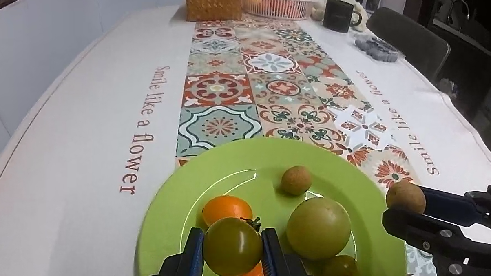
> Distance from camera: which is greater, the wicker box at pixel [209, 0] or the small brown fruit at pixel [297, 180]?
wicker box
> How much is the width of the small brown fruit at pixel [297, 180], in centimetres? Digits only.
3
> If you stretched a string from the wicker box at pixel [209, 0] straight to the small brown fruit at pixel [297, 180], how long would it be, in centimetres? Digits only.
60
